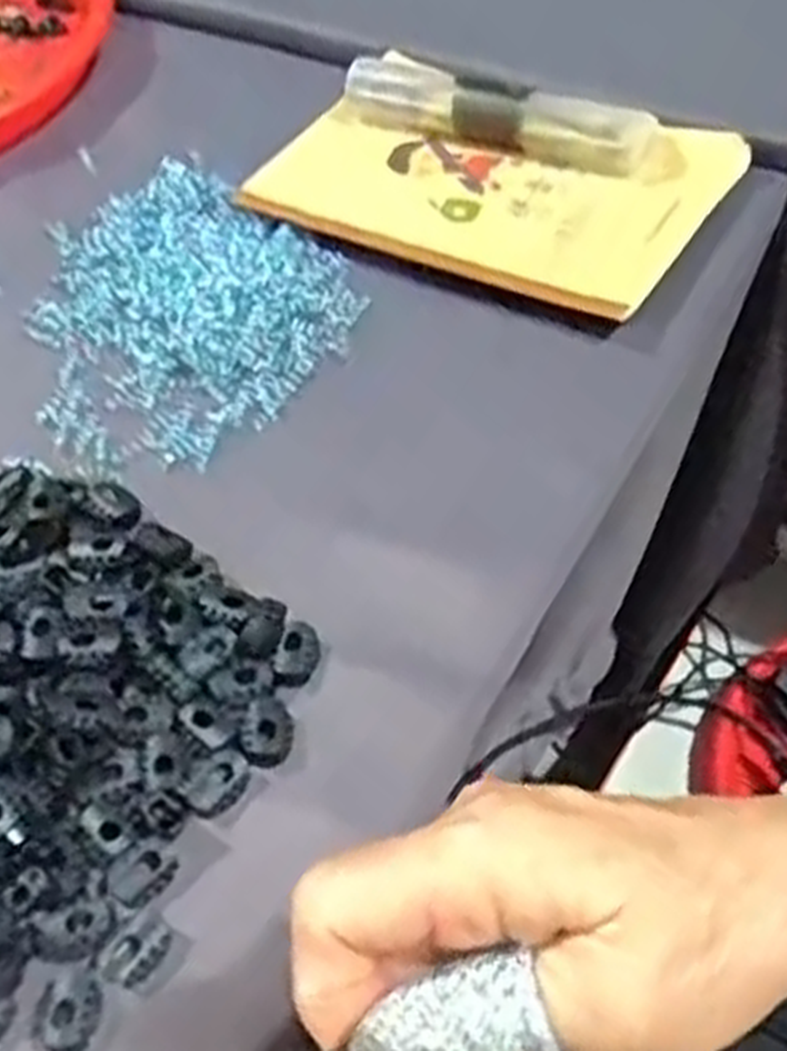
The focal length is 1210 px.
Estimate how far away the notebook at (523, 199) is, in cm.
58.2
